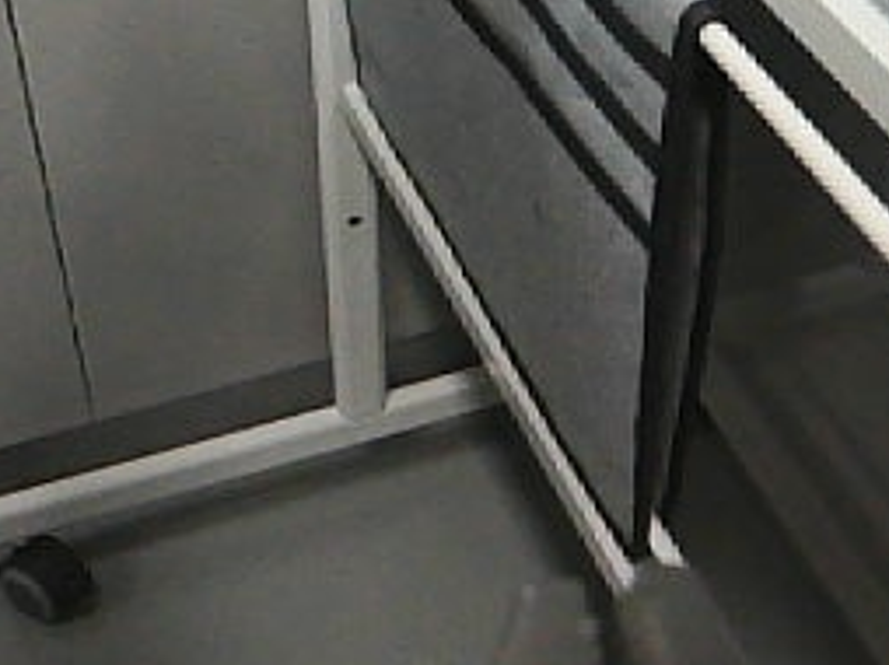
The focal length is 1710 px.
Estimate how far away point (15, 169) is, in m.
1.080
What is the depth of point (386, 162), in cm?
102.2
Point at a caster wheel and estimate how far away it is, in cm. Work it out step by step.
Position in the image: (50, 582)
Edges: (14, 549), (78, 613)
Size in the image = √((78 - 14)² + (613 - 549)²) = 91 px
Real size ≈ 6.6 cm
Depth = focal length × real size / size in the image = 1710 × 6.6 / 91 = 124.0 cm
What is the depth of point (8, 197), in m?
1.092
